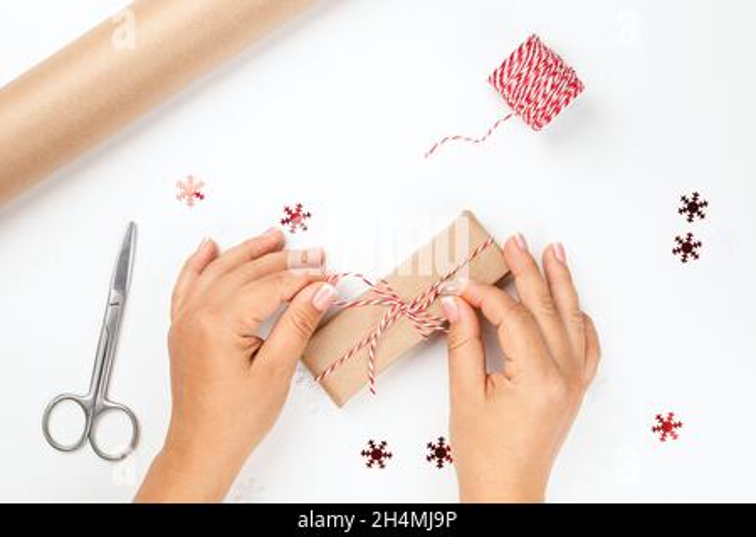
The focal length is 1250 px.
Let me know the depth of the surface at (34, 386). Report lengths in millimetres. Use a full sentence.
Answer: The z-distance from the camera to the surface at (34, 386) is 775 millimeters.
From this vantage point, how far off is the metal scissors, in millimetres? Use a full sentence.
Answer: The depth of the metal scissors is 760 millimeters.
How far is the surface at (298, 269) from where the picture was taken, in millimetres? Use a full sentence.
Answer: From where the picture was taken, the surface at (298, 269) is about 760 millimeters away.
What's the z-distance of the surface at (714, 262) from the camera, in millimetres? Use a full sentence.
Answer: Looking through the camera, the surface at (714, 262) is about 769 millimeters away.
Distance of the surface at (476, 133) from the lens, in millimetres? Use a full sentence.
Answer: The camera's distance to the surface at (476, 133) comes out to 768 millimeters.
